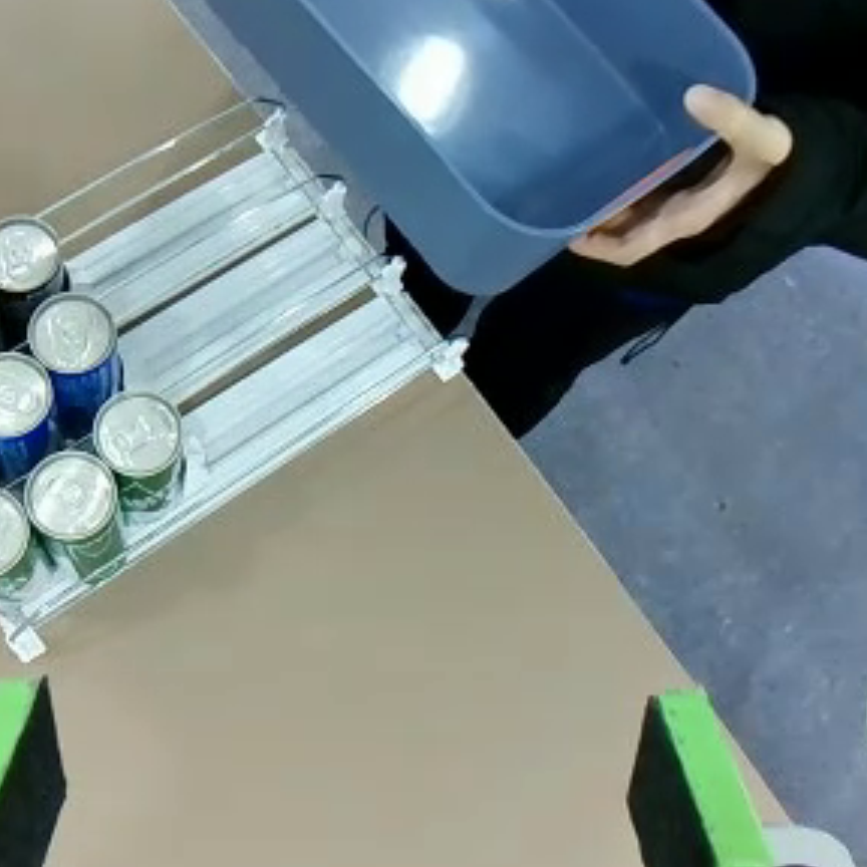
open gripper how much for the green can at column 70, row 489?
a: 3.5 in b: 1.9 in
b
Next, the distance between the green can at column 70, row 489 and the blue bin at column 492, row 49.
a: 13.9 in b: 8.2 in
a
